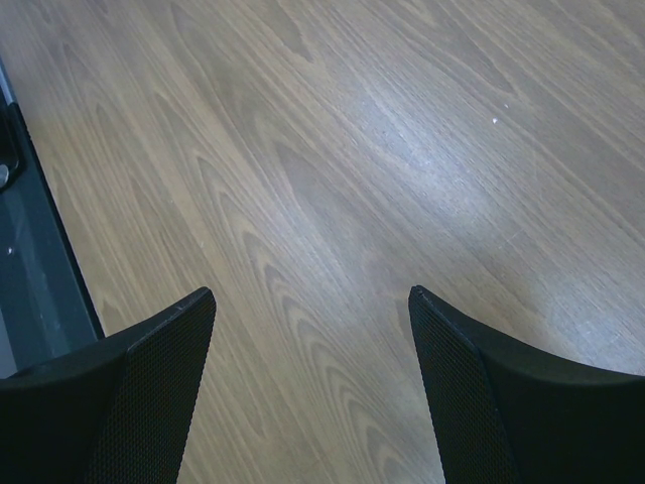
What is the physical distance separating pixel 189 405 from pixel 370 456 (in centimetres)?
17.9

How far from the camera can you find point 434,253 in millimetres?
256

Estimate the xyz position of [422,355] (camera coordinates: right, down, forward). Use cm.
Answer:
(3.2, 3.7, 13.0)

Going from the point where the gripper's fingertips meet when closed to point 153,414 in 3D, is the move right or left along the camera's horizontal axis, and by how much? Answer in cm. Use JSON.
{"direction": "left", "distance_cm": 3.6}

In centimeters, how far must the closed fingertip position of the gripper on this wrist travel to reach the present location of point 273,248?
16.6

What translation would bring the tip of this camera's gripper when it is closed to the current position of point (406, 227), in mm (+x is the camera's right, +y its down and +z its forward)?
(61, -31, 117)

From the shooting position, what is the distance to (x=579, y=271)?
0.721 ft

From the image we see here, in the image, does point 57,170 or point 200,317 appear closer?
point 200,317

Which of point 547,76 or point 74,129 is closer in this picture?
point 547,76

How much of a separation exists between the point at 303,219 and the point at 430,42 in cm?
15.4

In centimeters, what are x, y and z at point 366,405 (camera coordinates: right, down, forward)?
(2.7, 10.8, 26.3)

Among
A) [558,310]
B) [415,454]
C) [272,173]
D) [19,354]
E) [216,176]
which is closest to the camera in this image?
[558,310]

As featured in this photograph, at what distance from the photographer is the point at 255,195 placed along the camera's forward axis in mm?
325

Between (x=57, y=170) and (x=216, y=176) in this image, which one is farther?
(x=57, y=170)

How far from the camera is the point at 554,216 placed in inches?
9.00

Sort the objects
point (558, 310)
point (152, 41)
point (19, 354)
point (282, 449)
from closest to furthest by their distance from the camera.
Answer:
point (558, 310) < point (282, 449) < point (152, 41) < point (19, 354)

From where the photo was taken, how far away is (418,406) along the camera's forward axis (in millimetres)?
249

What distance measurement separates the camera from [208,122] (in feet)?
1.177

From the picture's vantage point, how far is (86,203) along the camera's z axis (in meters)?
0.423

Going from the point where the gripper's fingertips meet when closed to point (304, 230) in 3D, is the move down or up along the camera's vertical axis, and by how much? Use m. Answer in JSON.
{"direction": "up", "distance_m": 0.030}

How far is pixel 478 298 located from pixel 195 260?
0.232 metres

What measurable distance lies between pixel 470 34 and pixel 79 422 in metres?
0.296

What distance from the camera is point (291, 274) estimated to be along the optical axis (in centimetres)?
30.1

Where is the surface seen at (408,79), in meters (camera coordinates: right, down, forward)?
(0.059, -0.117, 0.279)

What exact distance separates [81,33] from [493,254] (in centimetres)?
52.5

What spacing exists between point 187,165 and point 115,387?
1.023 ft

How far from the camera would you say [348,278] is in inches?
11.03
